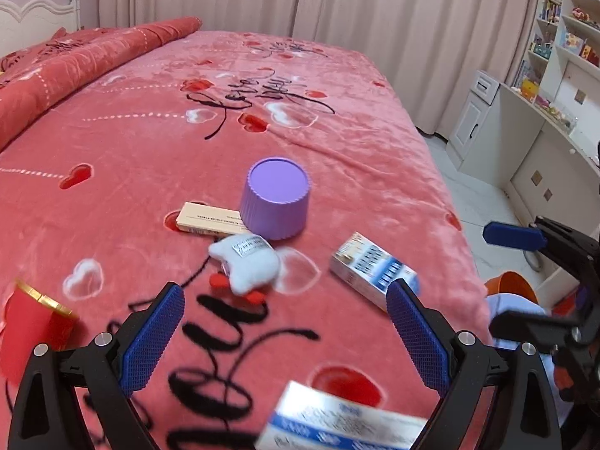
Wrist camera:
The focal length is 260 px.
Operator: Look at the white crumpled wad near (x=246, y=264). Is the long white-and-blue box near (x=340, y=434) closer to the camera than that, or farther?
Robot: closer
Operator: Moving the upturned purple cup near (x=278, y=197) toward the small blue-and-white box near (x=374, y=271): is that a move to the left or to the right in this view?
Robot: right
Operator: To reach the small blue-and-white box near (x=374, y=271), which is stationary, would the long white-and-blue box near (x=340, y=434) move closer to the camera or farther from the camera?
Robot: farther
